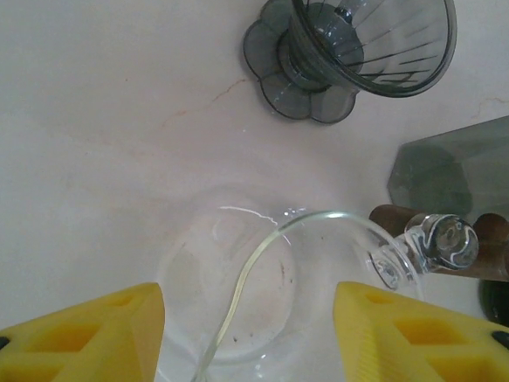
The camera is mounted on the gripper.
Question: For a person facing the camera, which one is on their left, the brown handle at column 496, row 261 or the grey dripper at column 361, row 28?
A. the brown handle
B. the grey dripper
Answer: A.

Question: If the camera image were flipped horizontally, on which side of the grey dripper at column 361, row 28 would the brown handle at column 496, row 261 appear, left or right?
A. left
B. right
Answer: A.

